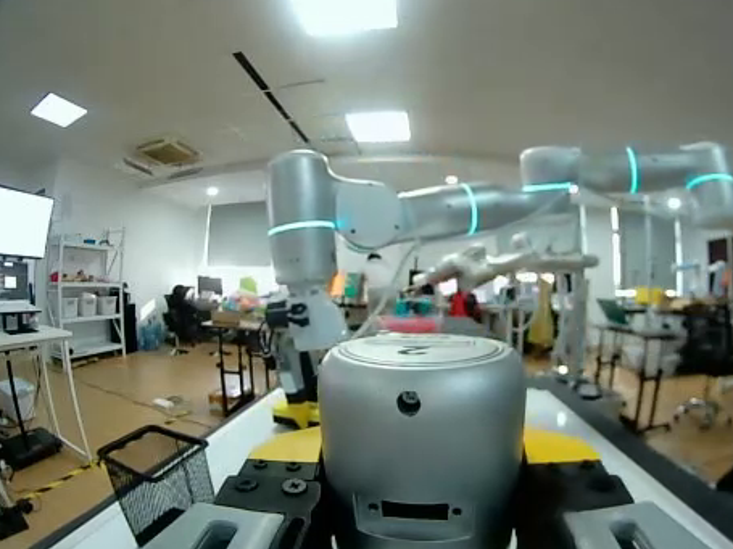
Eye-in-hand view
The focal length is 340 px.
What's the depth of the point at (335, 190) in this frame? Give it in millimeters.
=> 514 millimeters
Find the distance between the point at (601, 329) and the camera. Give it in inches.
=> 82.3 inches
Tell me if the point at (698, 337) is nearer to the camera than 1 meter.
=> no
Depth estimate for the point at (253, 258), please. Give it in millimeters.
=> 5199 millimeters
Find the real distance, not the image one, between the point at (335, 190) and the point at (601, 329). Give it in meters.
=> 2.444 meters
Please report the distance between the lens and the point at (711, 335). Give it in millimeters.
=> 1476 millimeters
